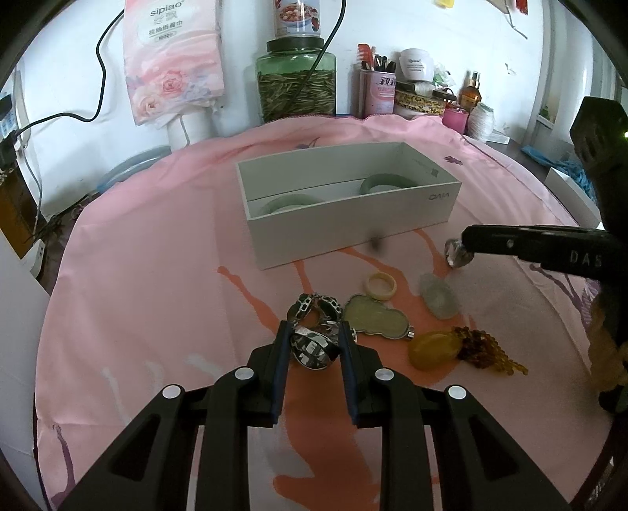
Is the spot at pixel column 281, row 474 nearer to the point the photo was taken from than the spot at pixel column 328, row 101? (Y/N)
Y.

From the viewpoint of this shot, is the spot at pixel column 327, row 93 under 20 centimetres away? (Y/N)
N.

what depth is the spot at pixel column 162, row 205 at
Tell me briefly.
23.4 centimetres, roughly.

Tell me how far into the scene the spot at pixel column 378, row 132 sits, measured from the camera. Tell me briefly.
About 35.5 centimetres from the camera.

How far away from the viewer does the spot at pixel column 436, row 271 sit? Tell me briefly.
Maybe 17.3 centimetres.

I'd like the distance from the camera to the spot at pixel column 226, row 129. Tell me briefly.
The camera is 35.6 centimetres from the spot at pixel column 226, row 129.

